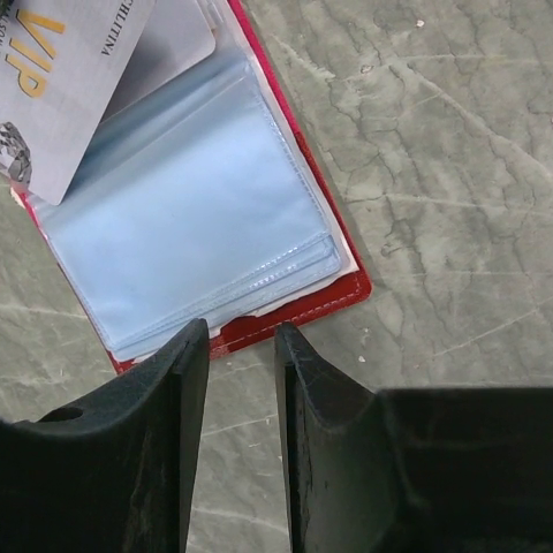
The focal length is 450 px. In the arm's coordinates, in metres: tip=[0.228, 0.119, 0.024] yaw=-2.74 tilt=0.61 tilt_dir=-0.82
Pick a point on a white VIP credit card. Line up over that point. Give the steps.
White VIP credit card: pixel (17, 85)
Spot straight below the gripper: (252, 318)
Offset right in the image ≈ -0.068 m
Offset up in the image ≈ 0.073 m
Image right, in the arm's axes = (cos(yaw), sin(yaw)) = (cos(-2.74), sin(-2.74)) = (-0.920, -0.391)
Image up, in the arm's axes = (-sin(yaw), cos(yaw)) = (0.391, -0.920)
Move = offset right × image right + offset up × image up = -0.068 × (-0.920, -0.391) + 0.073 × (0.391, -0.920) = (0.091, -0.041) m
New position = tip + move = (0.228, 0.119) + (0.091, -0.041) = (0.319, 0.078) m
Distance to move = √(0.091² + (-0.041)²) = 0.100 m
Lined up before the move (within 0.02 m)? 0.100 ≥ 0.02, so no
